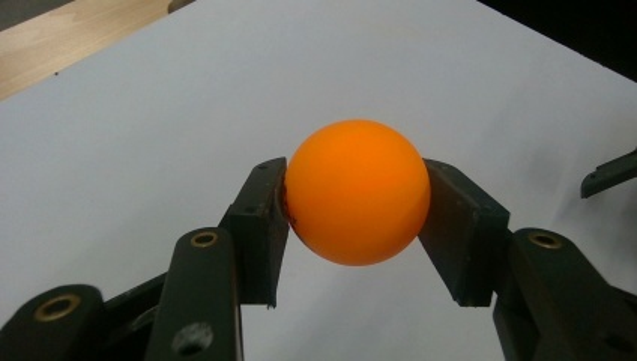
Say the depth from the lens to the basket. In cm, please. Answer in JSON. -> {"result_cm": null}
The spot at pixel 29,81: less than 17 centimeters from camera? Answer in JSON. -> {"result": false}
